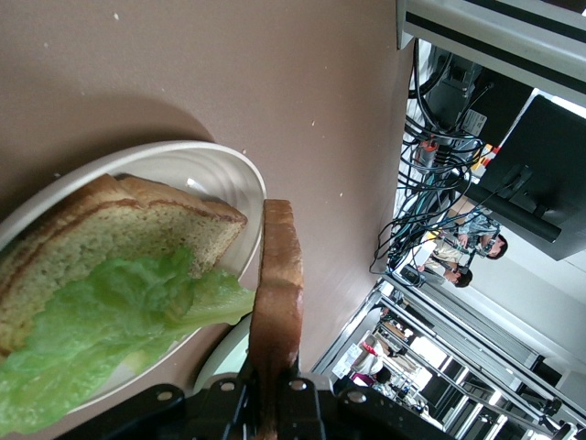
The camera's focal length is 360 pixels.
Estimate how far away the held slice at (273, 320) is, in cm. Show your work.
Real size ≈ 1.7 cm
Endpoints: (252, 318), (302, 323)
Size in the image = √((302 - 252)² + (323 - 318)²) = 50 px
Depth = focal length · real size / size in the image = 360 · 1.7 / 50 = 12.2 cm
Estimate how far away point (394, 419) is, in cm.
9.8
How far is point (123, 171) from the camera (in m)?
0.172
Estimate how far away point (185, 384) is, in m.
0.432
